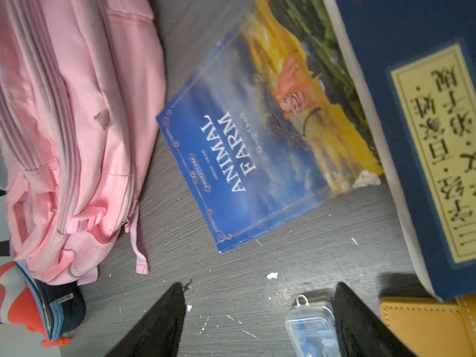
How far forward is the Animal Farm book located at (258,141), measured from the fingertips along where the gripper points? 10.2 centimeters.
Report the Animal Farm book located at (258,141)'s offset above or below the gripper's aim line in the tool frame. 3.4 centimeters up.
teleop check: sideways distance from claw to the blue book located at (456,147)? 9.5 centimeters to the right.
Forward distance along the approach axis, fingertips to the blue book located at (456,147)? 3.1 centimeters.
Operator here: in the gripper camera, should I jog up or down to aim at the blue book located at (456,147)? Up.
